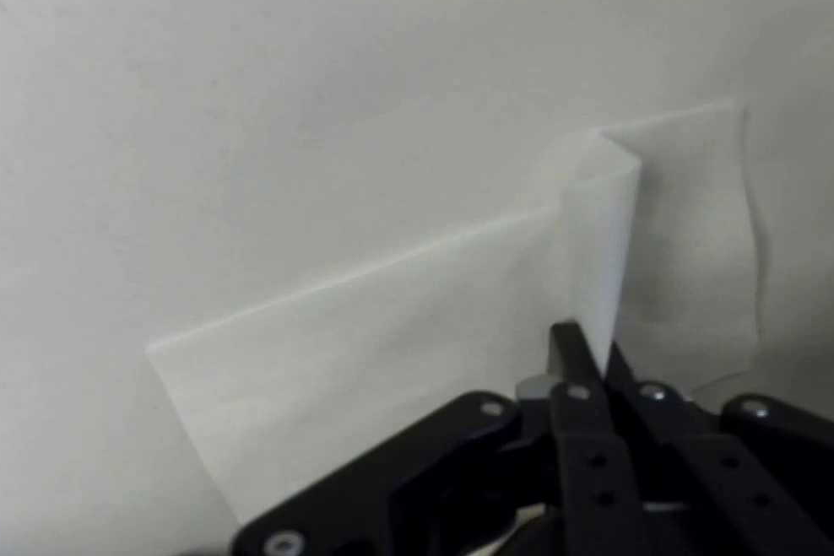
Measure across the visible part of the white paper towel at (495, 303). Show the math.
Physical size ~ 17.3 cm
Edges: (173, 400), (752, 226)
Apparent size = sqrt((752 - 173)**2 + (400 - 226)**2) = 605 px
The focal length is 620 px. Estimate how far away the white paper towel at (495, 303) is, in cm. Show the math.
Distance from the camera = focal length * physical size / apparent size = 620 * 17.3 / 605 = 17.7 cm
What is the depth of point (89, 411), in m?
0.184
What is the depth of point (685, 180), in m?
0.165
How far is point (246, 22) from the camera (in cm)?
14.7
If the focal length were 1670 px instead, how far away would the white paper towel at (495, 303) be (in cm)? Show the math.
Distance from the camera = focal length * physical size / apparent size = 1670 * 17.3 / 605 = 47.8 cm
